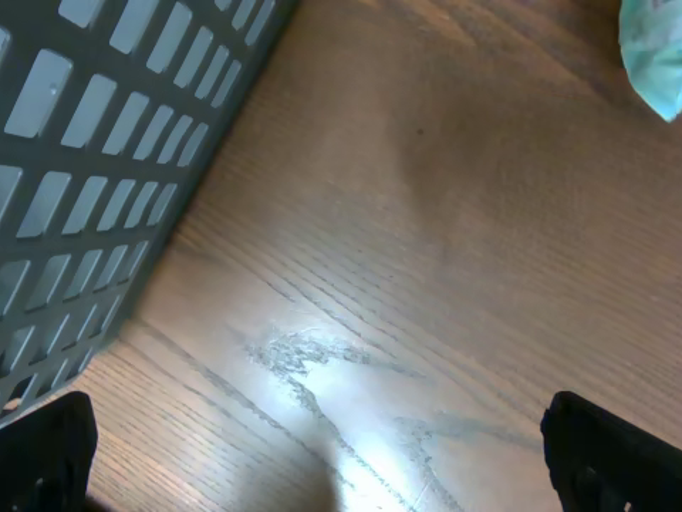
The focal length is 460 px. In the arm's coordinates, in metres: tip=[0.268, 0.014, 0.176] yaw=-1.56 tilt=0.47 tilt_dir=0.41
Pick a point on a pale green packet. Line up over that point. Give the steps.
Pale green packet: pixel (677, 33)
Spot straight below the gripper: (373, 305)
Offset right in the image ≈ 0.140 m
Offset up in the image ≈ 0.136 m
Image right, in the arm's axes = (cos(yaw), sin(yaw)) = (cos(-1.56), sin(-1.56)) = (0.011, -1.000)
Image up, in the arm's axes = (-sin(yaw), cos(yaw)) = (1.000, 0.011)
Move = offset right × image right + offset up × image up = 0.140 × (0.011, -1.000) + 0.136 × (1.000, 0.011) = (0.138, -0.139) m
Target = tip + move = (0.268, 0.014) + (0.138, -0.139) = (0.406, -0.125) m
Length of the move = √(0.138² + (-0.139)²) = 0.196 m
Lined up before moving (within 0.02 m)? 0.196 ≥ 0.02, so no
